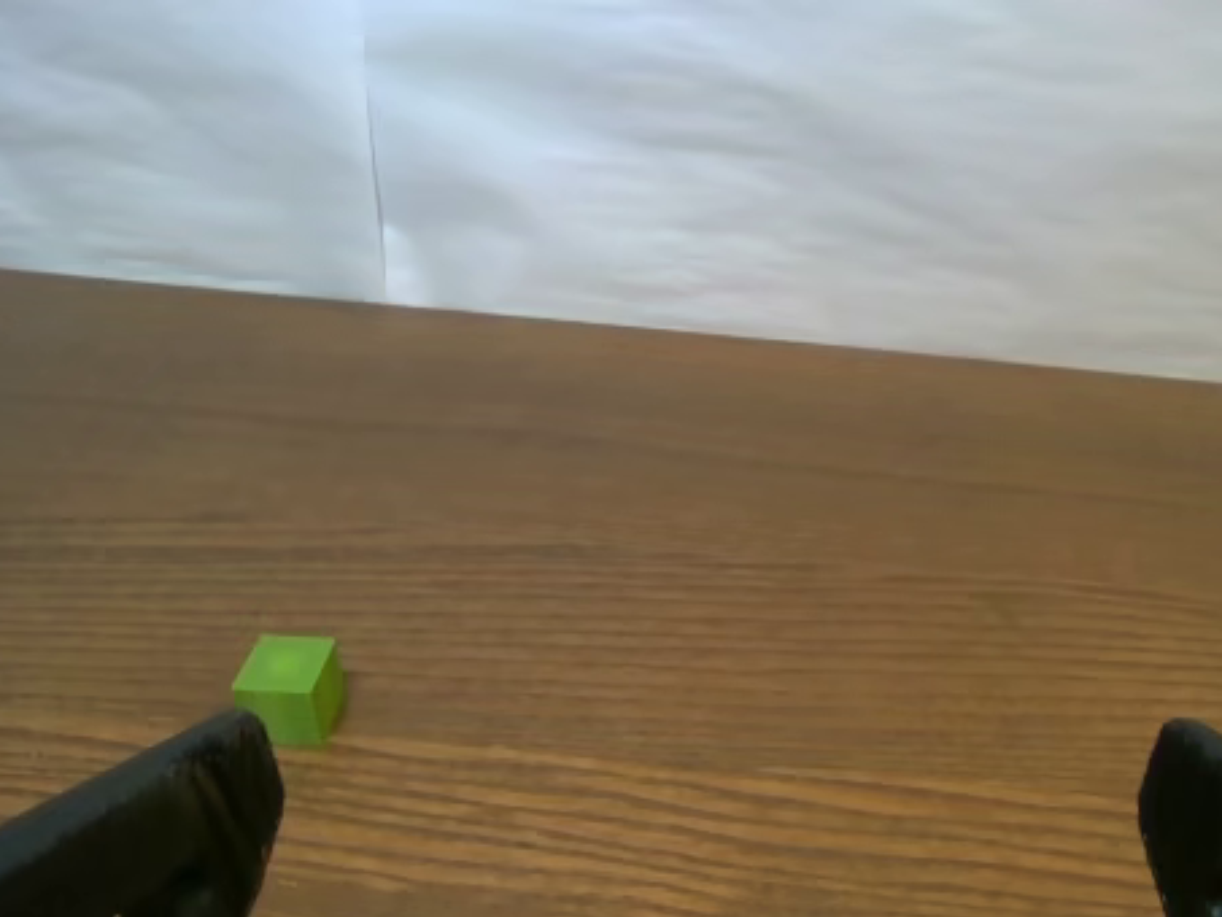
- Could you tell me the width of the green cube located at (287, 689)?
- 1.4 inches
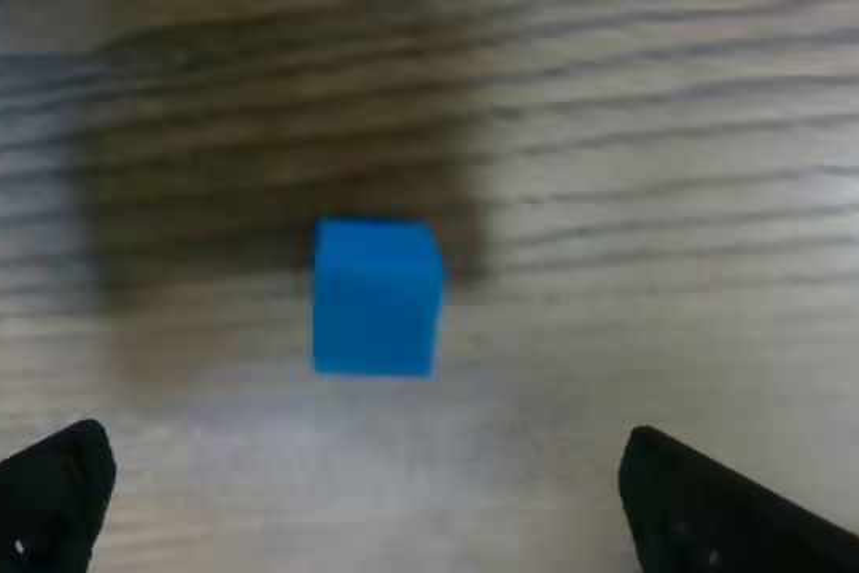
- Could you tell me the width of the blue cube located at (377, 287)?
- 1.0 inches
